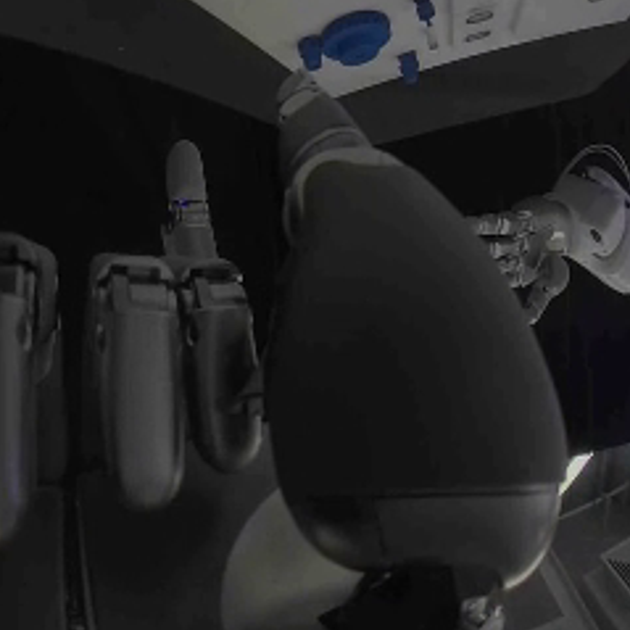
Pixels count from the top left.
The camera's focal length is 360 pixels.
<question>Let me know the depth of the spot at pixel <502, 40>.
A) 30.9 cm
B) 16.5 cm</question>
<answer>A</answer>
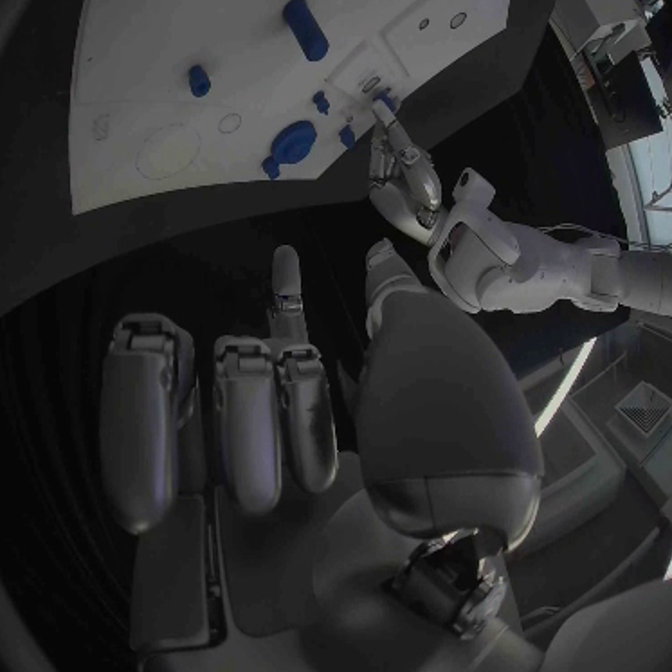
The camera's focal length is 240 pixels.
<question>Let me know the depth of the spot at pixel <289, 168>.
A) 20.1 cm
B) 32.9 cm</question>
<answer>B</answer>
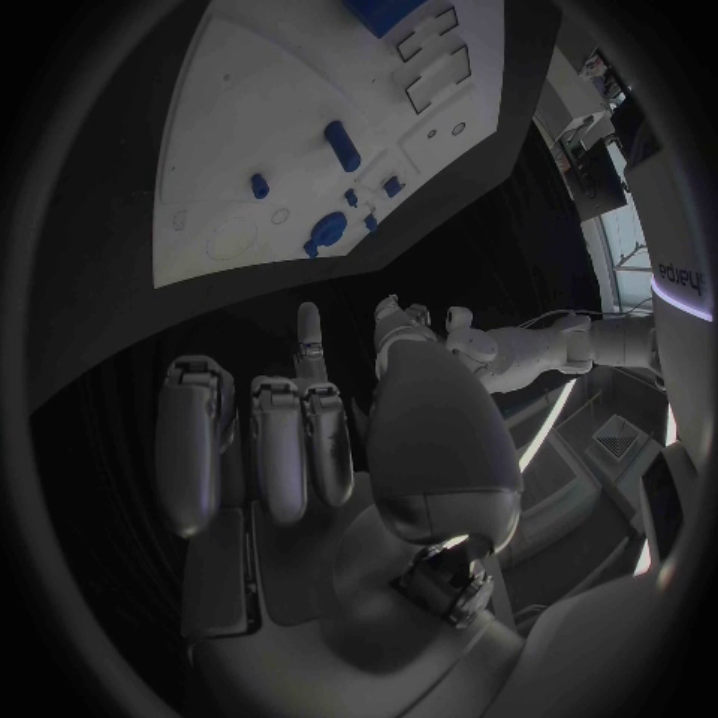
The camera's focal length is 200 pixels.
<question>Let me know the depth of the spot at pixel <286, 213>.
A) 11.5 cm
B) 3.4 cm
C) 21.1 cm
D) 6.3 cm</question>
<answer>C</answer>
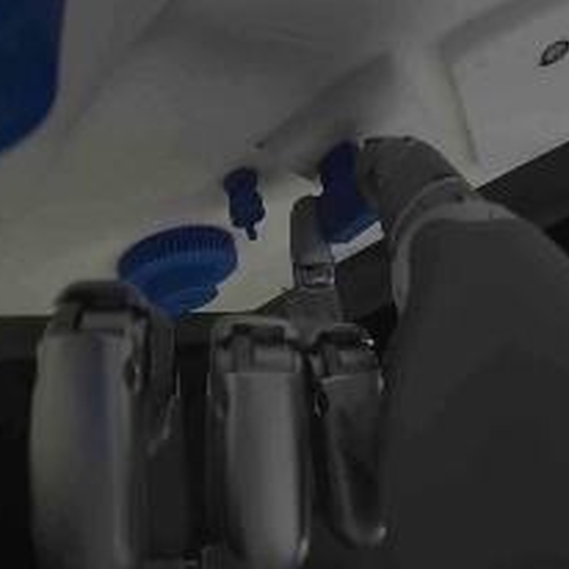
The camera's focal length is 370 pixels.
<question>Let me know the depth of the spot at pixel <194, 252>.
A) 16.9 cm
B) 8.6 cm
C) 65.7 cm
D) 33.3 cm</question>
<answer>A</answer>
